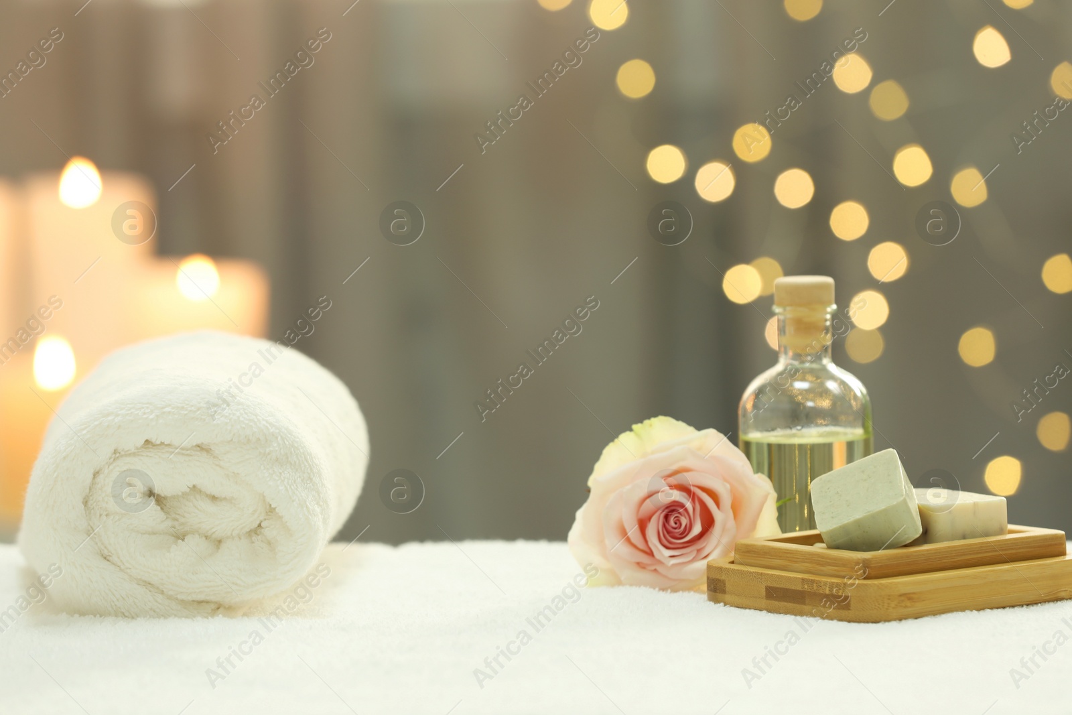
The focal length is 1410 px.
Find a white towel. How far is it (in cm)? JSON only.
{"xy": [192, 477], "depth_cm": 55.3}
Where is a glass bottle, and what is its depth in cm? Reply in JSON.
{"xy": [804, 402], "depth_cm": 62.7}
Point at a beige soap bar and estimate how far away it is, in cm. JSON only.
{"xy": [866, 505], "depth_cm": 53.8}
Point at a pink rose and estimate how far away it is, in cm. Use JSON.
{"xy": [669, 507], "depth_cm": 59.3}
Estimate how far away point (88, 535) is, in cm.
54.8
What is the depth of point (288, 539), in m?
0.557
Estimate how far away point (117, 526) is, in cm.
54.7
